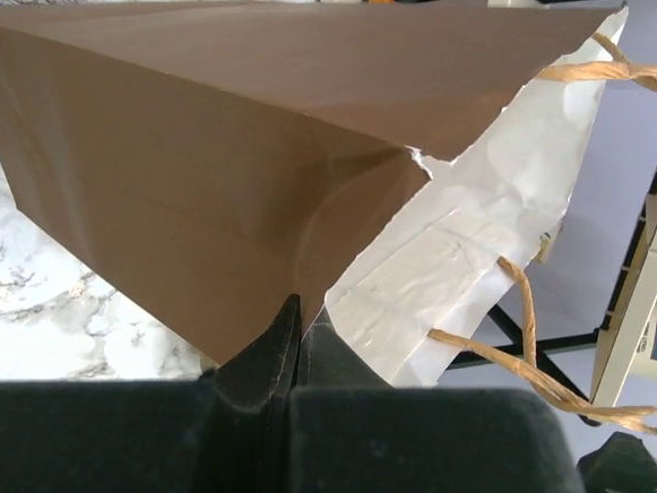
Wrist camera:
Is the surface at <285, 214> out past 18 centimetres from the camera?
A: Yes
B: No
B
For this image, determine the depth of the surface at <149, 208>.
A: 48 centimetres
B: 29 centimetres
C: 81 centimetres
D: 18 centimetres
D
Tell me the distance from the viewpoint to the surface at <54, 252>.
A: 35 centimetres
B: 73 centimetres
A
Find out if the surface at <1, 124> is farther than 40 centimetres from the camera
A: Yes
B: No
B
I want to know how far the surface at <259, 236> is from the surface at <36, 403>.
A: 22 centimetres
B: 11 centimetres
B
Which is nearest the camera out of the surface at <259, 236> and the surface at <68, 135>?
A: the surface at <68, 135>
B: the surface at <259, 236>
B
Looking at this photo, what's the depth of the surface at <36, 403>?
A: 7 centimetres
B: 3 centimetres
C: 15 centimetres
B
